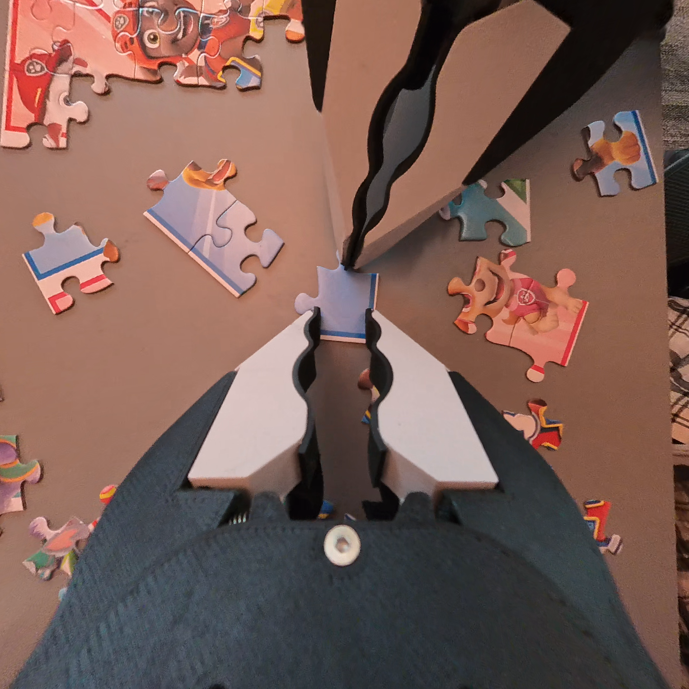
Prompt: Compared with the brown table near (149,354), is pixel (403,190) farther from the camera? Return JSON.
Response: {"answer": false}

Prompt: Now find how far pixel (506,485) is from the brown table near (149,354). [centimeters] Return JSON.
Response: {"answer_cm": 16.5}

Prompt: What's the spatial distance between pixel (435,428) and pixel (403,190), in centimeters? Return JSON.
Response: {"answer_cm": 8.6}

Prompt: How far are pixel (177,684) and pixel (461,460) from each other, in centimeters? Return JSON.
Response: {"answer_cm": 5.9}

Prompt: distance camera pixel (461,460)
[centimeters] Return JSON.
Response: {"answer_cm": 6.7}

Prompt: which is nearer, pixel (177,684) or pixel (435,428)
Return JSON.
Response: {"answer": "pixel (177,684)"}

